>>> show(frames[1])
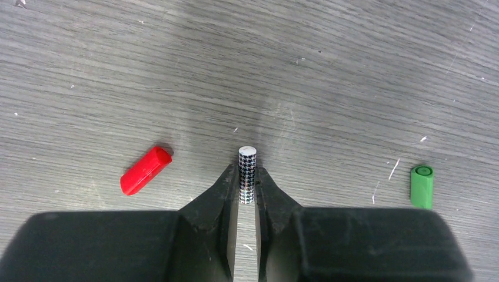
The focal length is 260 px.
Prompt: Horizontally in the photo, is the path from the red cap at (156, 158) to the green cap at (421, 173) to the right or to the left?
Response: right

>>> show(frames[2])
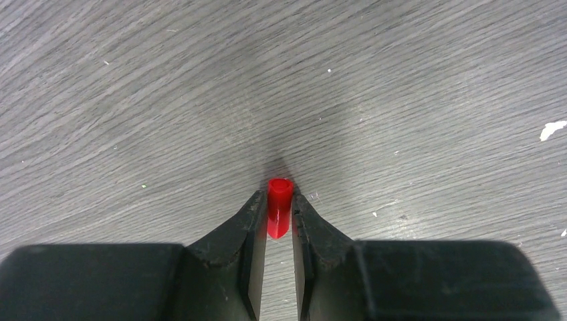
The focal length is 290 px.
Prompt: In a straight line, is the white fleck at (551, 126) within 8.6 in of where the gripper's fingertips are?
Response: yes

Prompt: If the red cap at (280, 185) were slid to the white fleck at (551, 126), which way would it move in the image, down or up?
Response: up

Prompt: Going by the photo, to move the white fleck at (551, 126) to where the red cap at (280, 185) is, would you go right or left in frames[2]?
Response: left

